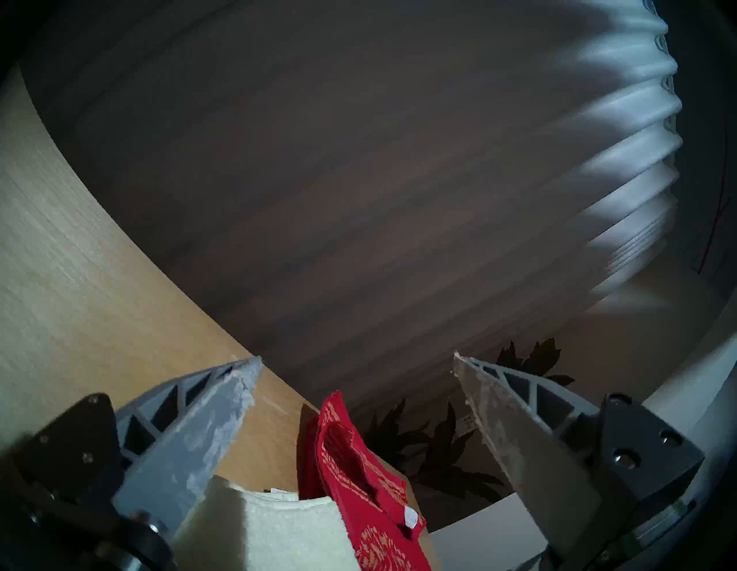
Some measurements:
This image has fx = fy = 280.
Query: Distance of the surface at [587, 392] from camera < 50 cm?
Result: No
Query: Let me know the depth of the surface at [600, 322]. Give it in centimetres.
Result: 150.4 cm
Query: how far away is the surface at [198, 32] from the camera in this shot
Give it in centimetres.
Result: 46.4 cm
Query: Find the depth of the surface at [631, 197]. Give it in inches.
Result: 45.2 in
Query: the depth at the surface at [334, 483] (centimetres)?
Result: 26.7 cm
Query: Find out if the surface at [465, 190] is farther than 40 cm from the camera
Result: Yes
